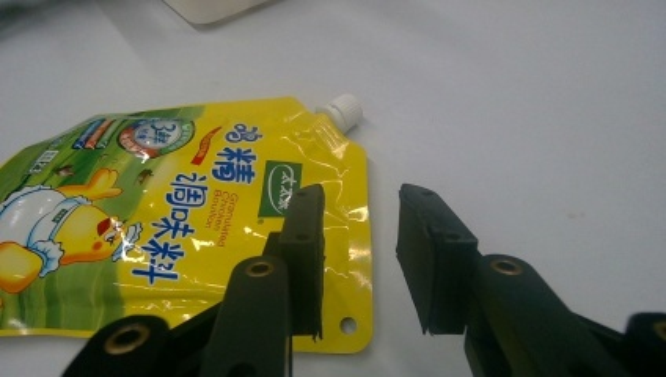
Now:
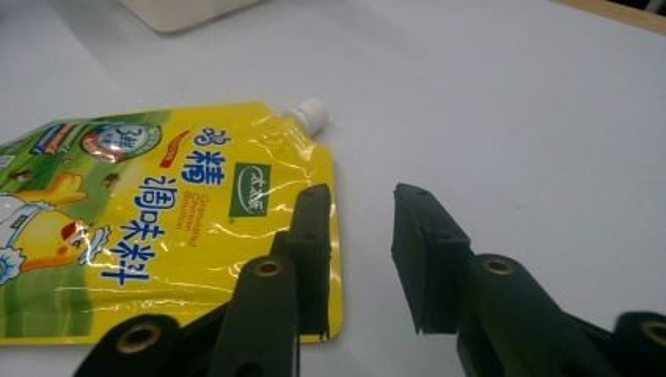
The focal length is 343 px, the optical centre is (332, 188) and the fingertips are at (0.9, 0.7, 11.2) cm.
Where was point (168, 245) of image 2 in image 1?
[198, 245]
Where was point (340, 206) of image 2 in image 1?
[373, 208]
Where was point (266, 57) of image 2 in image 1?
[300, 50]
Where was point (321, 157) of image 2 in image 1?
[354, 156]
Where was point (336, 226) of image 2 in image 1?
[369, 230]
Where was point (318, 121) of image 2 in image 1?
[352, 118]
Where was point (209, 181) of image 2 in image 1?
[239, 179]
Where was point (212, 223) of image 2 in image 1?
[241, 223]
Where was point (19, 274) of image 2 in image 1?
[58, 267]
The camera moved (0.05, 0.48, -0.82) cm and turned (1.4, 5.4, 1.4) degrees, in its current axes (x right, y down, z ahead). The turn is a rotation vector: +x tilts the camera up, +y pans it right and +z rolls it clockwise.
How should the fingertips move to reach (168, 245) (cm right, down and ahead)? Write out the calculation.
Match in image 1: (198, 245)
Lens distortion: small
Corrected for the turn = (198, 245) rotated by (-1.4, -5.4, -1.4) degrees = (160, 260)
Shift in y = 260 - 245 = 15 px
Pixels from centre = 260 - 188 = 72 px
Depth = (focal length * move down - pixels from centre * move ahead) / shift = (343 * 0.48 - 72 * (-0.82)) / 15 = (164.64 - (-59.04)) / 15 = 223.68 / 15 = 14.9 cm
Right of the camera = (x - centre x) * depth / focal length = (168 - 332) * 14.9 / 343 = -7.1 cm
Down from the camera = (y - centre y) * depth / focal length = (245 - 188) * 14.9 / 343 = 2.5 cm
Offset = (right, down, depth) - fingertips = (-7.1, 2.5, 14.9) - (0.9, 0.7, 11.2) = (-8.0, 1.8, 3.7) cm
Would the fingertips close on that exact spot? no
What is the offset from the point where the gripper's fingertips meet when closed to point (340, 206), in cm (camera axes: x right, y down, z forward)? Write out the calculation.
Match in image 1: (373, 208)
Lens distortion: small
Corrected for the turn = (373, 208) rotated by (-1.4, -5.4, -1.4) degrees = (341, 216)
Shift in y = 216 - 206 = 10 px
Pixels from centre = 216 - 188 = 28 px
Depth = (focal length * move down - pixels from centre * move ahead) / shift = (343 * 0.48 - 28 * (-0.82)) / 10 = (164.64 - (-22.96)) / 10 = 187.6 / 10 = 18.8 cm
Right of the camera = (x - centre x) * depth / focal length = (340 - 332) * 18.8 / 343 = 0.4 cm
Down from the camera = (y - centre y) * depth / focal length = (206 - 188) * 18.8 / 343 = 1.0 cm
Offset = (right, down, depth) - fingertips = (0.4, 1.0, 18.8) - (0.9, 0.7, 11.2) = (-0.5, 0.3, 7.6) cm
Would the fingertips close on that exact spot? no
